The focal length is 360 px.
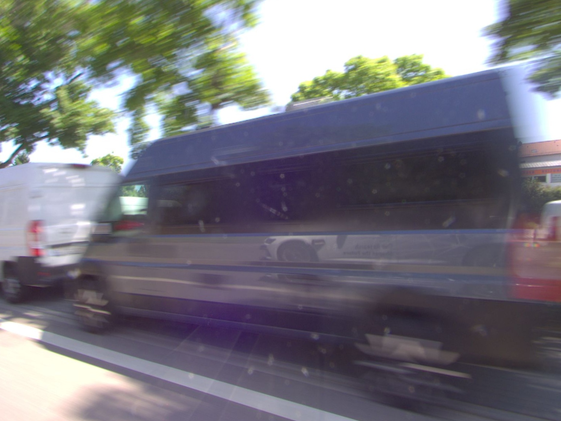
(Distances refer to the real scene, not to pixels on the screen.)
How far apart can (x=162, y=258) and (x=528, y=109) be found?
3556 millimetres

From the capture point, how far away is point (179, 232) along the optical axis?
3862 millimetres

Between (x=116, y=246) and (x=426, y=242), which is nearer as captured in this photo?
(x=426, y=242)

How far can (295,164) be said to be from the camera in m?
3.28

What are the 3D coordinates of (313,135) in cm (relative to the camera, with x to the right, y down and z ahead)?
(29, -64, 321)

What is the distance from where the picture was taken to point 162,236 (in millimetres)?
3971

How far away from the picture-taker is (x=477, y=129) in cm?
265

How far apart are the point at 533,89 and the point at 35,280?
23.1 ft

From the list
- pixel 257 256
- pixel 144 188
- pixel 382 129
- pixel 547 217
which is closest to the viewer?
pixel 547 217

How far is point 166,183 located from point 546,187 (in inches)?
135

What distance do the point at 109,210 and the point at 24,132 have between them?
10438 millimetres

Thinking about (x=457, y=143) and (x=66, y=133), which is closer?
(x=457, y=143)

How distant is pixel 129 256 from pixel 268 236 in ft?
6.55

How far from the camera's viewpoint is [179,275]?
12.7ft

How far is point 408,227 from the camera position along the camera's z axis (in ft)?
9.26

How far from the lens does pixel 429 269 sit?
2764 millimetres

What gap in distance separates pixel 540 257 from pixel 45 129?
1377 cm

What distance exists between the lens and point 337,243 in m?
3.06

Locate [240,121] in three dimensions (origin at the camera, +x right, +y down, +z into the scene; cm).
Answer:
(-40, -85, 359)

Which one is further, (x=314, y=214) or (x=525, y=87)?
(x=314, y=214)

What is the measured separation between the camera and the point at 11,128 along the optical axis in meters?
12.8

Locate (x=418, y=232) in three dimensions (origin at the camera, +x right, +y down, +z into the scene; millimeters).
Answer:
(1041, 158, 2796)

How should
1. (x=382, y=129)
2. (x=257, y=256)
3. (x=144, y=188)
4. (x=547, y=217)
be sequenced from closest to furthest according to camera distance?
(x=547, y=217) → (x=382, y=129) → (x=257, y=256) → (x=144, y=188)
